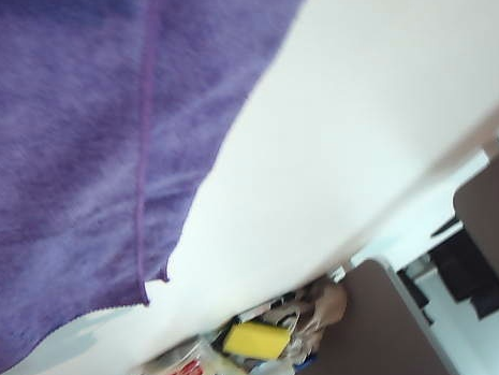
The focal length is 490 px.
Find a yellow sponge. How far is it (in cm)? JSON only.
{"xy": [251, 340], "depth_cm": 86.0}
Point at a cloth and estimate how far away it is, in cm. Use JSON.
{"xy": [91, 84], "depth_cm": 15.4}
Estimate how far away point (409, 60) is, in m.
0.278
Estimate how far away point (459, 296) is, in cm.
342.5
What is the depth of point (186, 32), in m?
0.153
